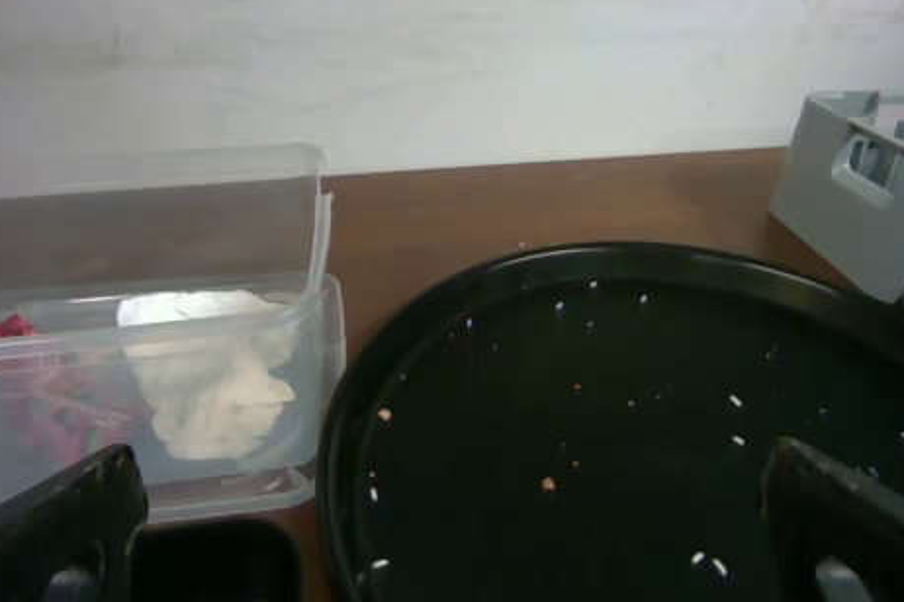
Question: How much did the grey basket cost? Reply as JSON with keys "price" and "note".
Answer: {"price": null, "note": "can't tell the price from a photo"}

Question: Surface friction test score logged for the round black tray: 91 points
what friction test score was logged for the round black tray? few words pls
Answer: 91 points

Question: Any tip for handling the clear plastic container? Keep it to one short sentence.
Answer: Grip it gently and keep it level, since the thin plastic could flex and the contents could spill.

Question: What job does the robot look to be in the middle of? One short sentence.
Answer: It looks like it's cleaning up crumbs and small bits, or sorting scraps, around a round black tray.

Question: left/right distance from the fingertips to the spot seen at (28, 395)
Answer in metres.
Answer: left by 0.166 m

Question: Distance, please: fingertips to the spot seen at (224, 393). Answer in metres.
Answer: 0.197 m

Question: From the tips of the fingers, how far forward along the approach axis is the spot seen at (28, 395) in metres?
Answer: 0.124 m

